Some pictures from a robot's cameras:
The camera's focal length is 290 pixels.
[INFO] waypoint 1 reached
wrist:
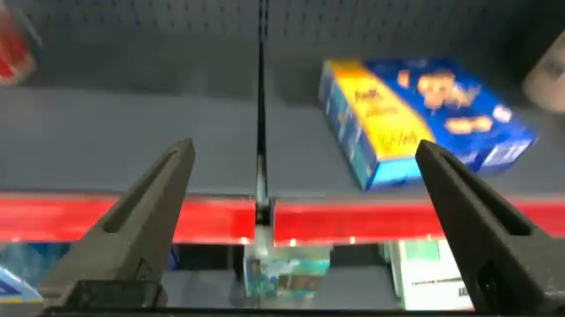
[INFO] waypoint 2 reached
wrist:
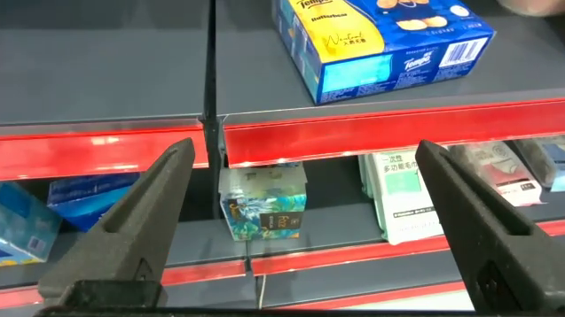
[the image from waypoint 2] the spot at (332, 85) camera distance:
23 cm.
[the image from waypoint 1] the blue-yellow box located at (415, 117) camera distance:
25 cm.
